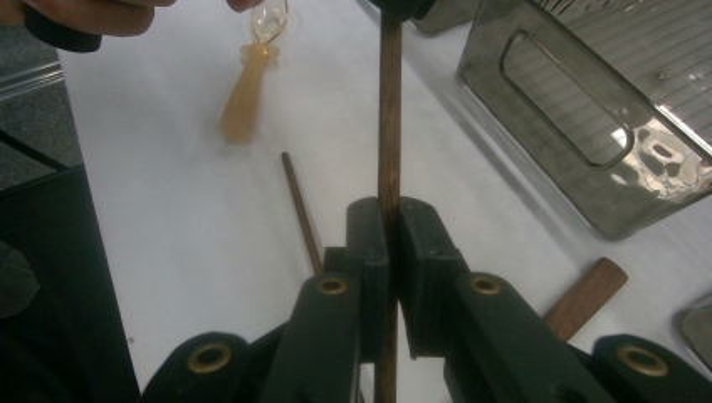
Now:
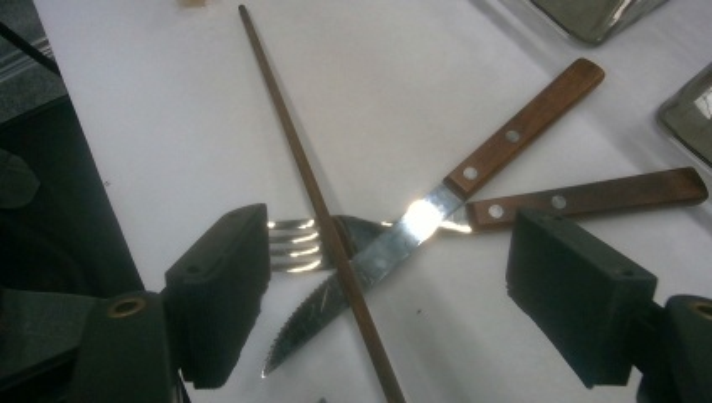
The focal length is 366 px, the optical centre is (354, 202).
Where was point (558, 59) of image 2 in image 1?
[583, 250]
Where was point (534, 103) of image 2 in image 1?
[565, 302]
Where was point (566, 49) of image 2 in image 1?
[589, 239]
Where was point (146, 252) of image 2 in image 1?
out of view
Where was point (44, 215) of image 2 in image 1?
[40, 329]
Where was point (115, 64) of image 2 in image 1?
[150, 199]
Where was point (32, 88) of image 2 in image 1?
[19, 112]
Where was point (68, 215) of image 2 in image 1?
[67, 332]
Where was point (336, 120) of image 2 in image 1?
hidden
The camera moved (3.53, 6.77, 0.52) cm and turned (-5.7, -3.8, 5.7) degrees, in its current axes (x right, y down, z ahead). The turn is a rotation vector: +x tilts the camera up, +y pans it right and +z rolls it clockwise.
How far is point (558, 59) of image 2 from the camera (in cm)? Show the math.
In image 1: (583, 250)
Lens distortion: small
Corrected for the turn = (583, 250) rotated by (5.7, 3.8, -5.7) degrees = (619, 190)
Parallax in y = 190 - 59 = 131 px
Pixels from centre = 190 - 202 = -12 px
Depth = (focal length * move down - pixels from centre * move ahead) / parallax = (366 * 6.77 - (-12) * 0.52) / 131 = (2477.82 - (-6.24)) / 131 = 2484.06 / 131 = 19.0 cm
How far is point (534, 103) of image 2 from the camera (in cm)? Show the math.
In image 1: (565, 302)
Lens distortion: small
Corrected for the turn = (565, 302) rotated by (5.7, 3.8, -5.7) degrees = (602, 244)
Parallax in y = 244 - 103 = 141 px
Pixels from centre = 244 - 202 = 42 px
Depth = (focal length * move down - pixels from centre * move ahead) / parallax = (366 * 6.77 - 42 * 0.52) / 141 = (2477.82 - 21.84) / 141 = 2455.98 / 141 = 17.4 cm
